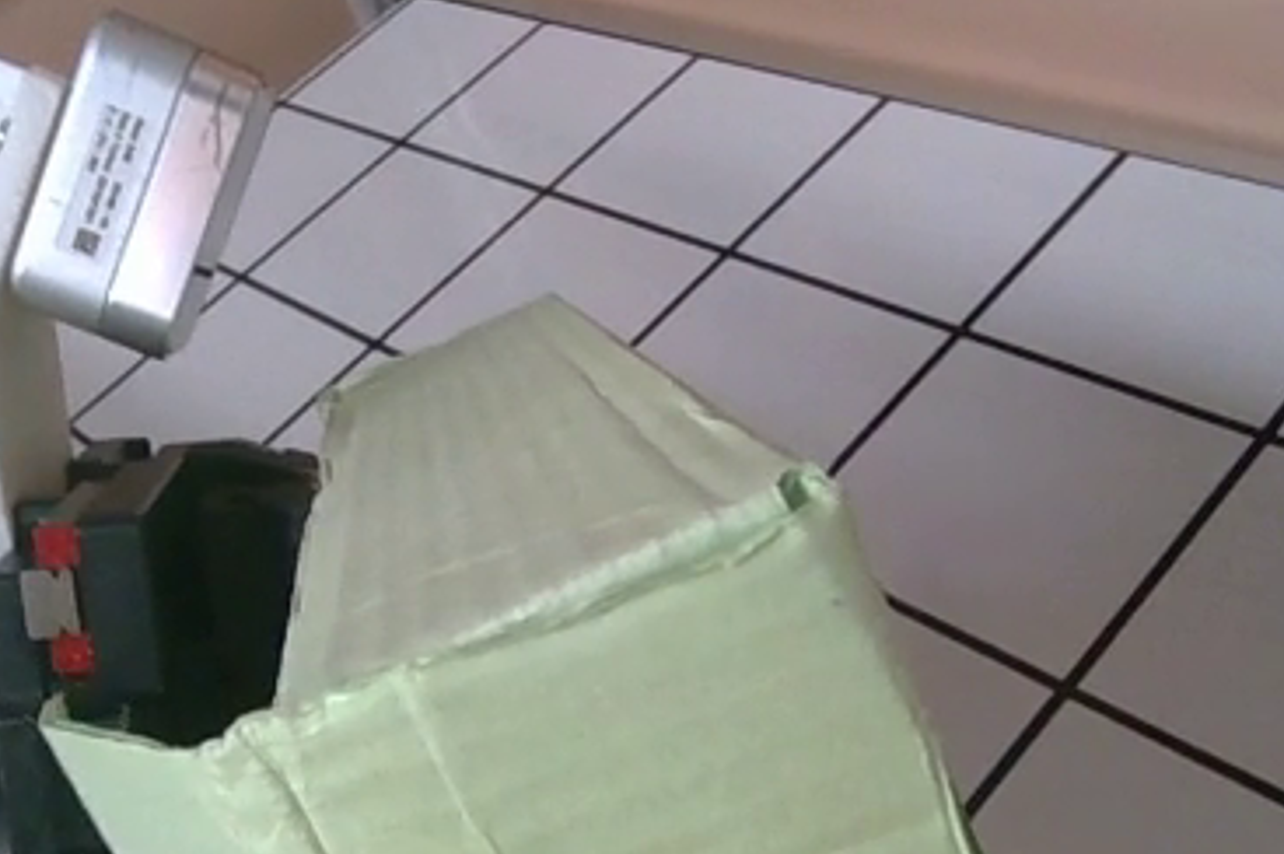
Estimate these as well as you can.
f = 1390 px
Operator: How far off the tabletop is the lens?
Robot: 319 mm.
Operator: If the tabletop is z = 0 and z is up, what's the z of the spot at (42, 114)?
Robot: 243 mm.
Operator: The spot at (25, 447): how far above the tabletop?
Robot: 209 mm.
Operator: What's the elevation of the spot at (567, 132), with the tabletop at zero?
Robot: 0 mm.
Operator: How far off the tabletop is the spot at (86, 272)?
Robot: 227 mm.
